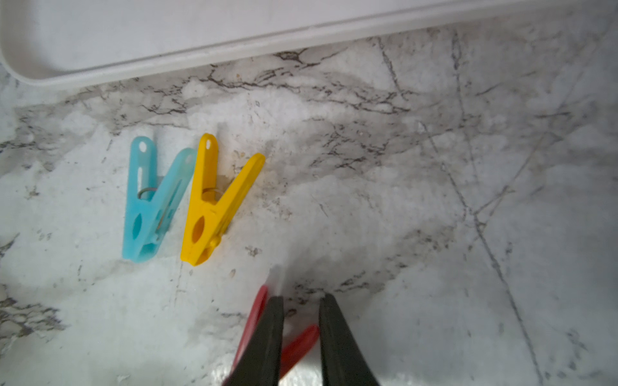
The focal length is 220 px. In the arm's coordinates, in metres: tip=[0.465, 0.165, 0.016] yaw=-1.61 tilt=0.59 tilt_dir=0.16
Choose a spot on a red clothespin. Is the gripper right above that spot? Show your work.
Red clothespin: at (298, 343)
Where the gripper would land: (303, 308)
Offset right in the image ≈ -0.001 m
Offset up in the image ≈ -0.013 m
Image right, in the arm's axes = (cos(yaw), sin(yaw)) = (cos(-1.61), sin(-1.61)) = (-0.039, -0.999)
Image up, in the arm's axes = (-sin(yaw), cos(yaw)) = (0.999, -0.039)
Move = offset right * image right + offset up * image up = -0.001 * (-0.039, -0.999) + (-0.013) * (0.999, -0.039) = (-0.013, 0.002) m
Goal = tip + move = (0.465, 0.165) + (-0.013, 0.002) = (0.452, 0.167) m
Distance to move = sqrt((-0.013)^2 + 0.002^2) = 0.013 m
Lined up (within 0.02 m)? 0.013 < 0.02, so yes
